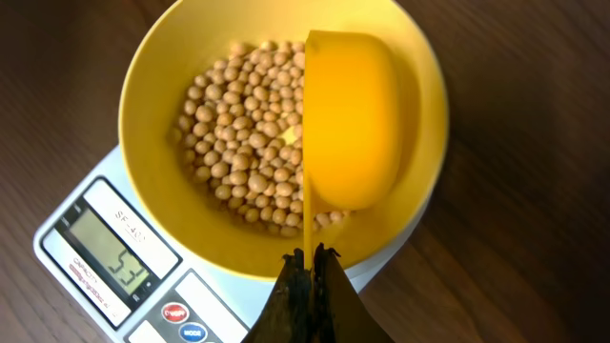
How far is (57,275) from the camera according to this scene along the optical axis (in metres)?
0.173

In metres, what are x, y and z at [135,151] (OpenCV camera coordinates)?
(-0.064, -0.007, 0.119)

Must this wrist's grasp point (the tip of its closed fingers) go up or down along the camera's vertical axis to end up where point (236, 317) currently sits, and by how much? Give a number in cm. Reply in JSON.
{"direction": "down", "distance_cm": 4.3}

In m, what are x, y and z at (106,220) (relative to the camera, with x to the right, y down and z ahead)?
(-0.109, 0.028, 0.171)

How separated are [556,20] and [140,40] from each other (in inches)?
10.98

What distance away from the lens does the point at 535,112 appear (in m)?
0.198

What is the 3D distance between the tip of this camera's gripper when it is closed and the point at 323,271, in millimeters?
21

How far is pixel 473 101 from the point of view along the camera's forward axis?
7.82 inches

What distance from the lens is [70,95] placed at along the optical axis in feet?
0.659

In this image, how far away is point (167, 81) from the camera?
0.440ft

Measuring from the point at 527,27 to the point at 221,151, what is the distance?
216 mm

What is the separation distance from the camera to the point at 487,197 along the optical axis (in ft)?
0.626

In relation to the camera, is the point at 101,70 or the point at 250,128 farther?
the point at 101,70

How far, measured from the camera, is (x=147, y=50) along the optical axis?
12.1 centimetres

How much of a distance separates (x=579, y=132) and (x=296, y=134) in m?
0.186

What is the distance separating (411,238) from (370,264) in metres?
0.044

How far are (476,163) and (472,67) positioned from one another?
6.4 centimetres

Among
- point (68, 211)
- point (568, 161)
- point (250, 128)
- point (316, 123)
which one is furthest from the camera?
point (568, 161)

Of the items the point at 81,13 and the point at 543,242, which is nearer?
the point at 543,242

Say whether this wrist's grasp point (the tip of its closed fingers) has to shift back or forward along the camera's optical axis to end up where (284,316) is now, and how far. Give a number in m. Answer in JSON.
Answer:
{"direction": "back", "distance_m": 0.029}

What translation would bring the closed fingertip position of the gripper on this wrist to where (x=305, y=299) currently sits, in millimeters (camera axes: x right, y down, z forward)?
(1, -4, -22)

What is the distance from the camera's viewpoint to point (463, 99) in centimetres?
19.9

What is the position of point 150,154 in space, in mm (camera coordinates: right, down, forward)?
(-62, -6, 127)

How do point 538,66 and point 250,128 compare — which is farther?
point 538,66

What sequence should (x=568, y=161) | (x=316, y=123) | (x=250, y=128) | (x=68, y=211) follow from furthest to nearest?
(x=568, y=161)
(x=68, y=211)
(x=250, y=128)
(x=316, y=123)

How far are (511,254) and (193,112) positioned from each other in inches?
7.86

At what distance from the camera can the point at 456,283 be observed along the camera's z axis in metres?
0.185
